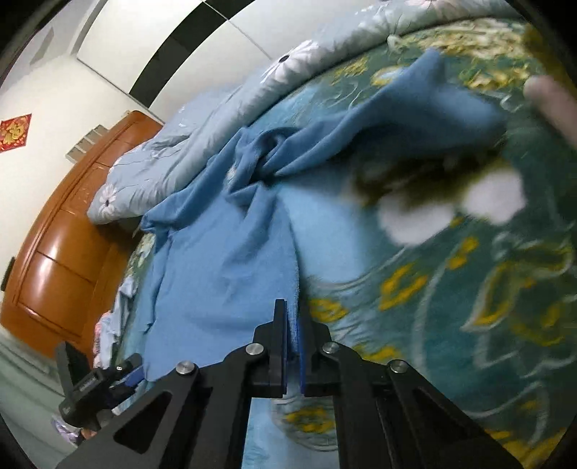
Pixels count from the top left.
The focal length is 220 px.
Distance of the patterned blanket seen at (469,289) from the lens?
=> 81 mm.
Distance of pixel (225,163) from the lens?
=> 347 mm.
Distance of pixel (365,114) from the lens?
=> 117 mm.
